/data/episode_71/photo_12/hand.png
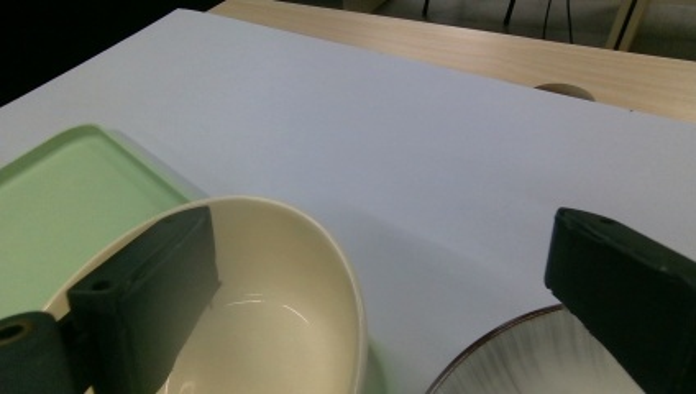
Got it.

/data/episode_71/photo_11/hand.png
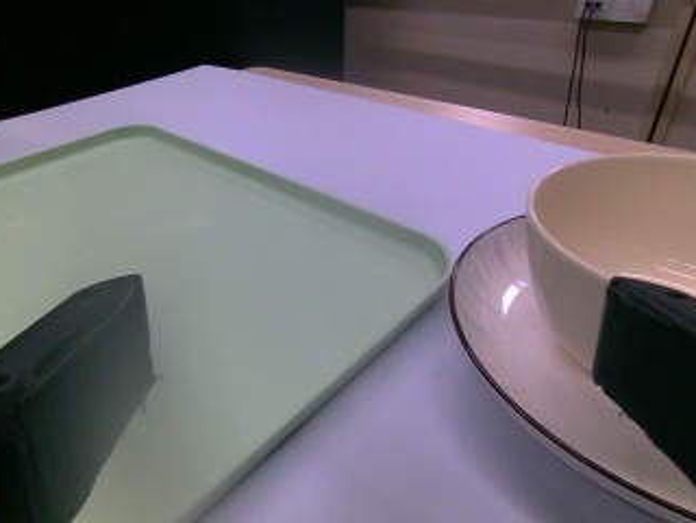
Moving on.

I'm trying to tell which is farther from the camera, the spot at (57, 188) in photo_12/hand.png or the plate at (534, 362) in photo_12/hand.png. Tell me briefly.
The spot at (57, 188) in photo_12/hand.png.
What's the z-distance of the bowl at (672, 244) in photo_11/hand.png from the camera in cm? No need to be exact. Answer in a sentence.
It's about 23 centimetres away.
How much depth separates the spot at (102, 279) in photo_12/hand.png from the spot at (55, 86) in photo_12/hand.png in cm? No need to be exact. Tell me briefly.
38 centimetres.
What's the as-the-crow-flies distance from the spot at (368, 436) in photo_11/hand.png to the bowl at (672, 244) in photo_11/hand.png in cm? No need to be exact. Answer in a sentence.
It's about 17 centimetres.
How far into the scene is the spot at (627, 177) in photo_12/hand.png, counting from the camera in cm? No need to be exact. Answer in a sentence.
Its depth is about 19 centimetres.
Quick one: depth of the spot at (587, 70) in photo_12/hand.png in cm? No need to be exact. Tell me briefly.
29 centimetres from the camera.
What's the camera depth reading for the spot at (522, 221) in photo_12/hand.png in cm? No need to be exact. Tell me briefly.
19 centimetres from the camera.
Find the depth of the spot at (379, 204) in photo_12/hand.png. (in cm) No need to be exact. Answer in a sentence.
I'd estimate 22 centimetres.
